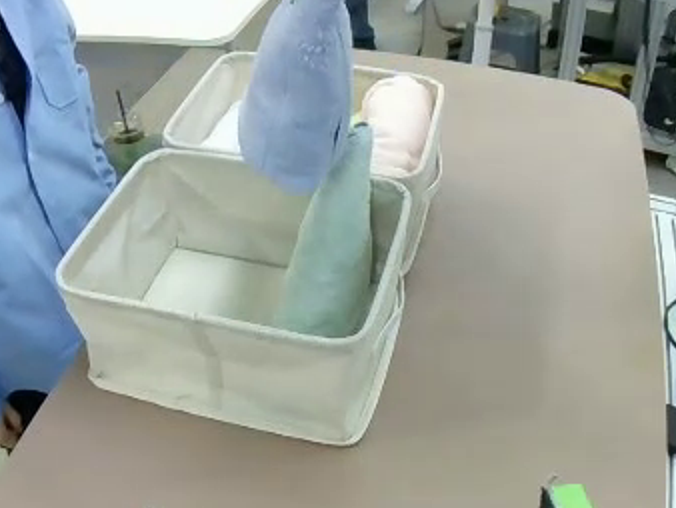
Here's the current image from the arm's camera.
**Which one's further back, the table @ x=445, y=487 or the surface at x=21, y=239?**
The surface at x=21, y=239

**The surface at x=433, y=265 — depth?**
Around 81.3 cm

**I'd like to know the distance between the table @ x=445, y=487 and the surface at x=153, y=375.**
Around 28.0 cm

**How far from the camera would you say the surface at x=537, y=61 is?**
Around 263.4 cm

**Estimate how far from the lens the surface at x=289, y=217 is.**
Around 75.3 cm

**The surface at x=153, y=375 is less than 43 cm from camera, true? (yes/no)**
No

